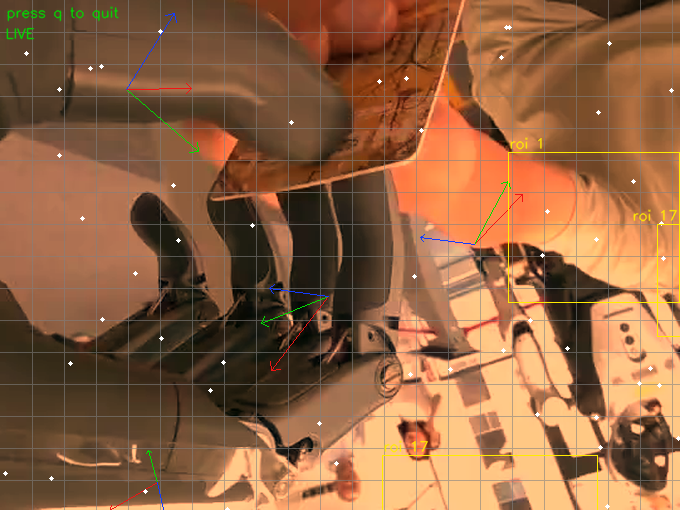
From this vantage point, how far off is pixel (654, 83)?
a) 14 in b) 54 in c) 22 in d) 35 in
c)
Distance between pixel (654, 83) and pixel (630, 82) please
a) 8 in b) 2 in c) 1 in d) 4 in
c)
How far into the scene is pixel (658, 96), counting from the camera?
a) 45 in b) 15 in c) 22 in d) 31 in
c)
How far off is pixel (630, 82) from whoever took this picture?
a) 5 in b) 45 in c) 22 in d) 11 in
c)
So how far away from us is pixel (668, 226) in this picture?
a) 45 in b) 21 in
b)
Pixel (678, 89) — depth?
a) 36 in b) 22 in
b)
